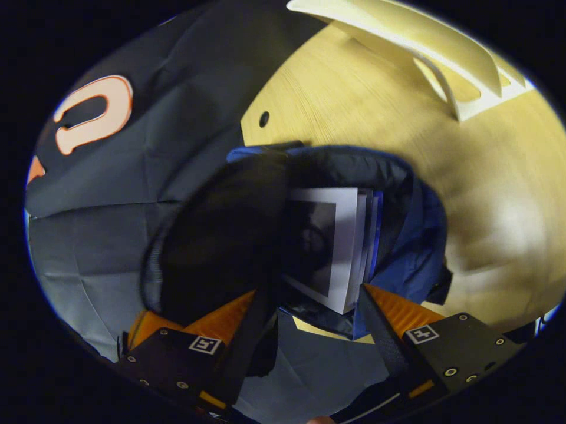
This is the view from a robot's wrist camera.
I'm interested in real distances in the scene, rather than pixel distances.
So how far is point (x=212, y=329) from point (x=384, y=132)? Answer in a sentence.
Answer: In the real scene, point (x=212, y=329) and point (x=384, y=132) are separated by 30.7 centimeters, point to point.
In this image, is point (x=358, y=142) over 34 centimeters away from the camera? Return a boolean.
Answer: false
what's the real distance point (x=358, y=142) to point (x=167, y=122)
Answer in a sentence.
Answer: The real-world distance between point (x=358, y=142) and point (x=167, y=122) is approximately 53.8 centimeters.
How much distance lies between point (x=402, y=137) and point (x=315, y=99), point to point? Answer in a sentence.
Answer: distance from point (x=402, y=137) to point (x=315, y=99) is roughly 19.6 centimeters
